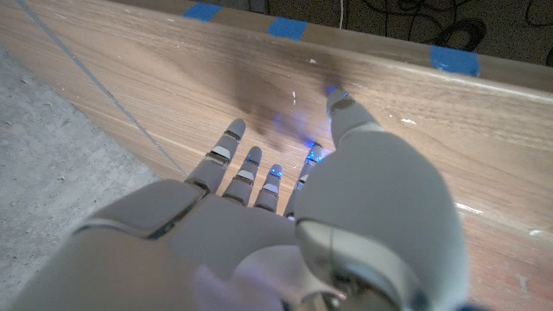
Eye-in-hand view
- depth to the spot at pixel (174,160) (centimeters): 44.1
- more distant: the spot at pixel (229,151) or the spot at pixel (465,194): spot at pixel (465,194)
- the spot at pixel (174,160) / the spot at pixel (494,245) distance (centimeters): 52.3
